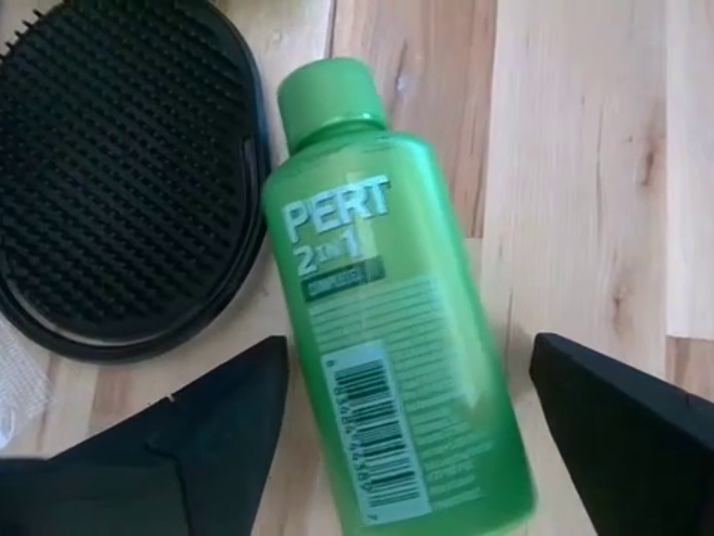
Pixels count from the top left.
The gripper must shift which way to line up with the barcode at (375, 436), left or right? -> left
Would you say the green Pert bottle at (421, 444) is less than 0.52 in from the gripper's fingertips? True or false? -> False
